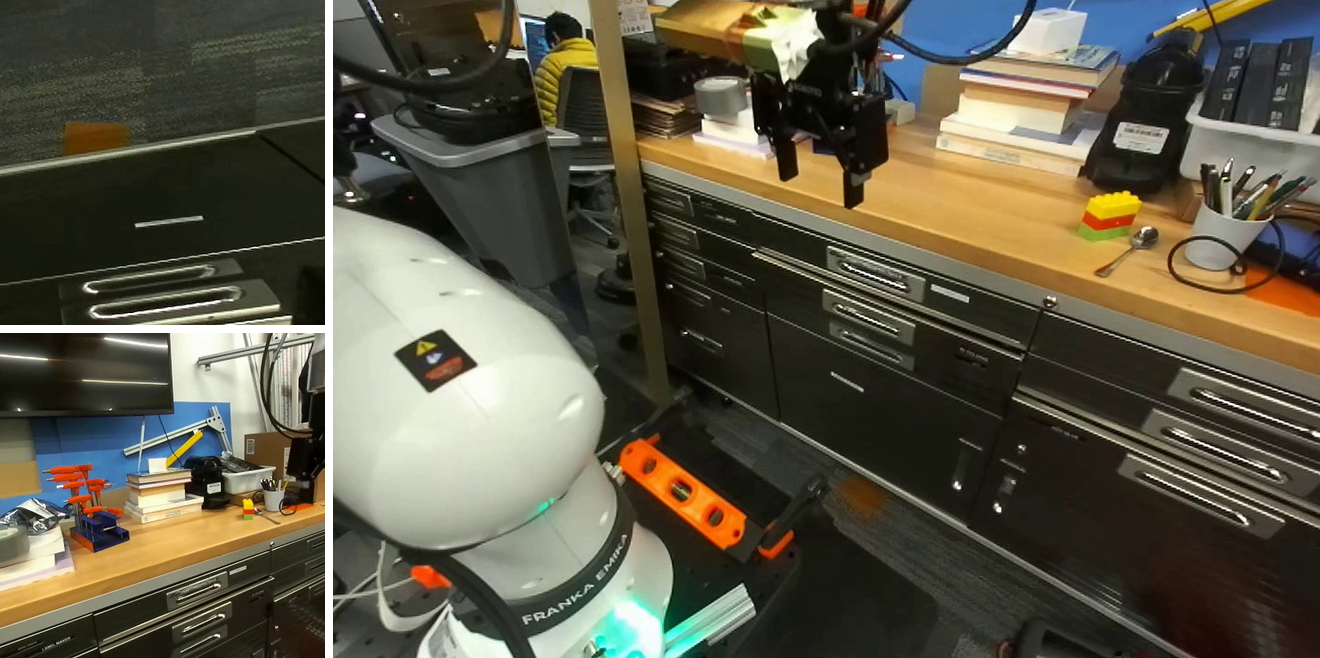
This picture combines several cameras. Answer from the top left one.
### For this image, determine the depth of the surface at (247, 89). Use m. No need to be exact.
1.35 metres

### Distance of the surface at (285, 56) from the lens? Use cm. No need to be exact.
135 centimetres

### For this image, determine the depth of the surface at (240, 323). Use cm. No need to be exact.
62 centimetres

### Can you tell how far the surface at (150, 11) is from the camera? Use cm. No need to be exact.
126 centimetres

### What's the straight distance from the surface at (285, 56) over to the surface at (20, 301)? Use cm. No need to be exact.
85 centimetres

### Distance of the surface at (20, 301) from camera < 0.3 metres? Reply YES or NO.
NO

